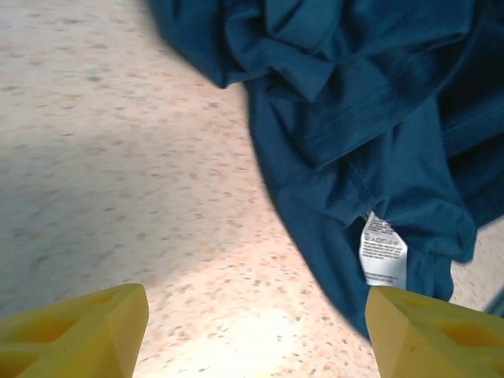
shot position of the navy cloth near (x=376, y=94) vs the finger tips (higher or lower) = Higher
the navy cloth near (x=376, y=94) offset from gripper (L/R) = Right by 7.1 centimeters
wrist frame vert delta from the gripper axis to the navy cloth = Up by 4.0 centimeters
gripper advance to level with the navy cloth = 12.0 centimeters
